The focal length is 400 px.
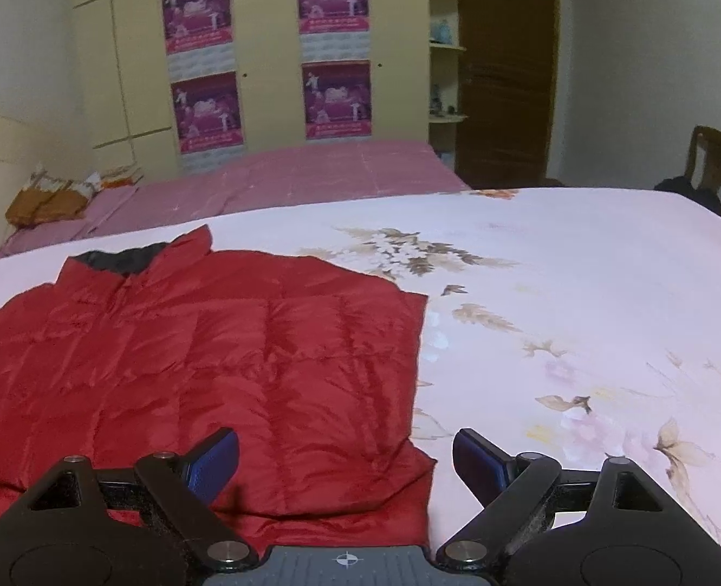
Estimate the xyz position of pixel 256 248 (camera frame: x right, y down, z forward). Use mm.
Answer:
(-112, -50, 429)

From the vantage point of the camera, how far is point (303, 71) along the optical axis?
6.590 ft

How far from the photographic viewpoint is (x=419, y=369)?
0.889ft

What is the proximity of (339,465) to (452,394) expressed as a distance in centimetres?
9.7

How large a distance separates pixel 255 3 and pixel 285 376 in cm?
228.3

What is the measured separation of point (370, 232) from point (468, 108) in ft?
8.745

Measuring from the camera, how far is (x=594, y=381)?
250 millimetres

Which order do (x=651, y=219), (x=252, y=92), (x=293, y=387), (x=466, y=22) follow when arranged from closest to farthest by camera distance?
1. (x=293, y=387)
2. (x=651, y=219)
3. (x=252, y=92)
4. (x=466, y=22)

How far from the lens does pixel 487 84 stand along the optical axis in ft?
8.425

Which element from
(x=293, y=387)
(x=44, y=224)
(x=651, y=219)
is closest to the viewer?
(x=293, y=387)

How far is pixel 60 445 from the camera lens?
176mm

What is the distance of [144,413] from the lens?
20.2 centimetres

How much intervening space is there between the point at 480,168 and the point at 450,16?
47.23 inches

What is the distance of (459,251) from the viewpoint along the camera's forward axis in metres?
0.408

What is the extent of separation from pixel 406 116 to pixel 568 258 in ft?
6.869

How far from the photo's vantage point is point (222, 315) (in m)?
0.286

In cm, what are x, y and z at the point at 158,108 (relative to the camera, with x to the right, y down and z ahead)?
(-113.9, -110.3, 195.3)

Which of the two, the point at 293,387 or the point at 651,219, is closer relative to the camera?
the point at 293,387

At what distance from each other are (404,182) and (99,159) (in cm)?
191.5

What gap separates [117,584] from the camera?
4.0 cm

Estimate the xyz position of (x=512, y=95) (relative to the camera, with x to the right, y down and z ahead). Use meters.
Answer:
(1.137, -1.512, 2.628)

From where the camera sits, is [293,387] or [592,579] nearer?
[592,579]
